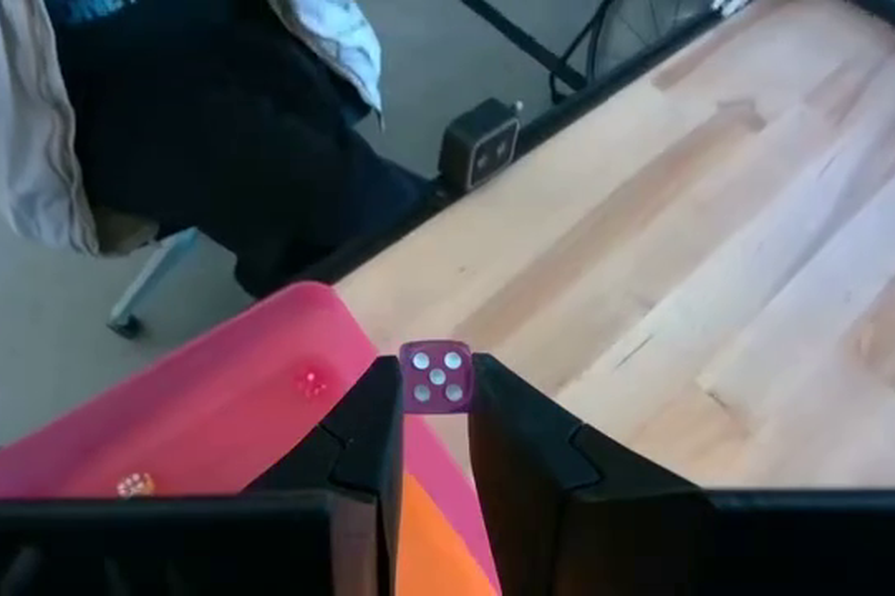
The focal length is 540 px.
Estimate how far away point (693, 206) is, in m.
0.387
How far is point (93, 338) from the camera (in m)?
1.208
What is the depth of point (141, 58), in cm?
63.9
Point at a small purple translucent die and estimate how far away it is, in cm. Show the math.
Position in the image: (435, 358)
Edges: (433, 340), (439, 412)
Apparent size = sqrt((439 - 433)**2 + (412 - 340)**2) = 72 px
True size ~ 1.4 cm
Depth = focal length * true size / apparent size = 540 * 1.4 / 72 = 10.5 cm
